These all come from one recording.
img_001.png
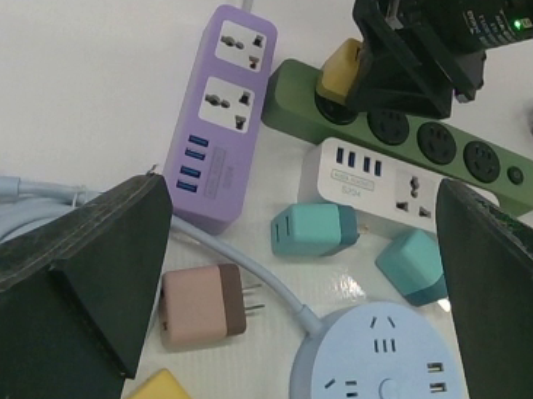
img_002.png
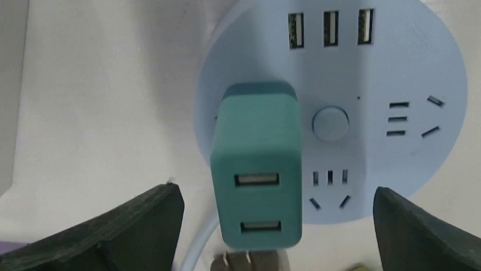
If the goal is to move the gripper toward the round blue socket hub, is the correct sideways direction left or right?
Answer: right
